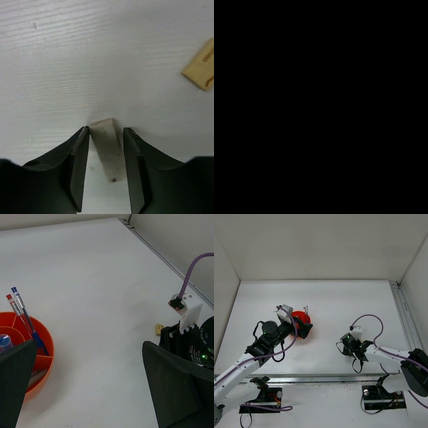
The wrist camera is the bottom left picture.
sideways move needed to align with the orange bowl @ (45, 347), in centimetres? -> 8.3 left
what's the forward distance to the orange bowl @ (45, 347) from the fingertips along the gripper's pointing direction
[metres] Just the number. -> 0.082
